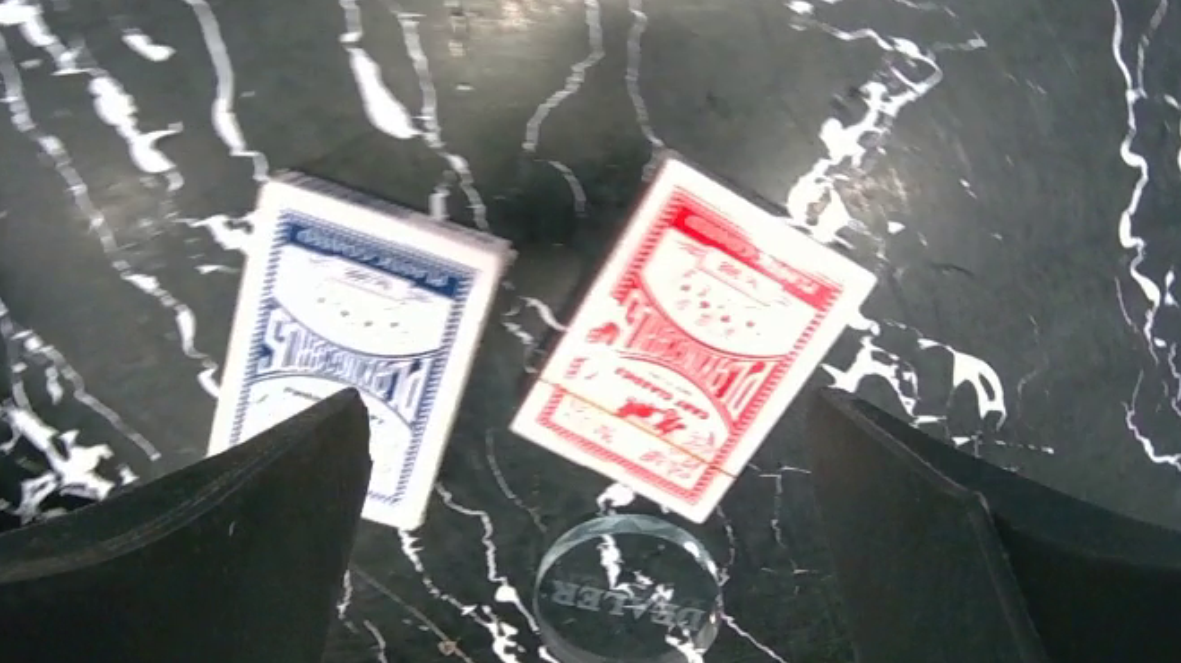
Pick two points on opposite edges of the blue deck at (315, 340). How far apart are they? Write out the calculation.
True size ≈ 6.7 cm
Opposite edges: (234, 315), (465, 388)
Size in the image = sqrt((465 - 234)^2 + (388 - 315)^2) = 242 px
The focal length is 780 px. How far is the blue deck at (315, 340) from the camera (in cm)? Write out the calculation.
Distance = focal length * true size / size in the image = 780 * 6.7 / 242 = 21.6 cm
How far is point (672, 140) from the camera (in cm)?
21.5
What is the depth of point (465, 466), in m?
0.25
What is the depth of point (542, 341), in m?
0.24
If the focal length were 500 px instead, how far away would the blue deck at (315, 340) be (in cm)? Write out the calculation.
Distance = focal length * true size / size in the image = 500 * 6.7 / 242 = 13.8 cm
